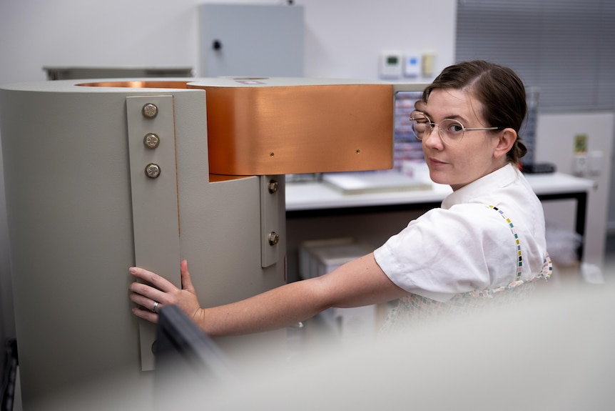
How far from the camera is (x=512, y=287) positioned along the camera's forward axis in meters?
0.95

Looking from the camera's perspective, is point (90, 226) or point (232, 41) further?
point (232, 41)

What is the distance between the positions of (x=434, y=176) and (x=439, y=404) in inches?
31.7

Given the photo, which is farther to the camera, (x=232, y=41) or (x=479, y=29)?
(x=479, y=29)

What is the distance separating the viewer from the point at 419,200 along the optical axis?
8.04 feet

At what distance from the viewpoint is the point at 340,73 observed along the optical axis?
2857 millimetres

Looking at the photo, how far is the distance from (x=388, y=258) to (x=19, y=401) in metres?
1.02

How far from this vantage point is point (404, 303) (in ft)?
3.32

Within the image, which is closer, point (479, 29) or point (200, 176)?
point (200, 176)

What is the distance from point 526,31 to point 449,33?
3.26ft

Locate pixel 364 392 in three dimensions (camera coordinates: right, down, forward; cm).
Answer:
(2, 8, 25)

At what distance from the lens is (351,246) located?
2729mm

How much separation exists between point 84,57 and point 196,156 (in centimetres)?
182

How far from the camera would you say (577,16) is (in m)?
3.79

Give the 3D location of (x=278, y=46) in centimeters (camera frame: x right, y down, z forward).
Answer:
(-12, -68, 254)

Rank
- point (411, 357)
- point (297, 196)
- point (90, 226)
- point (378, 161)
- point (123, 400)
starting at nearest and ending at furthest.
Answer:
point (411, 357)
point (123, 400)
point (90, 226)
point (378, 161)
point (297, 196)

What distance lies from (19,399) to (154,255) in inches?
30.4

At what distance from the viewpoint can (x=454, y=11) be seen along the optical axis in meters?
2.98

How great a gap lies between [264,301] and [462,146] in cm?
41

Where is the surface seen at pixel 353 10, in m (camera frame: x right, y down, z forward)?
(0.22, -0.92, 2.82)

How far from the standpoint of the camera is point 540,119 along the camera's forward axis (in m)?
3.53

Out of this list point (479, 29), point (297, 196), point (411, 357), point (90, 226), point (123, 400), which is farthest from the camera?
point (479, 29)

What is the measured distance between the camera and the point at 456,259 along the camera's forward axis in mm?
857
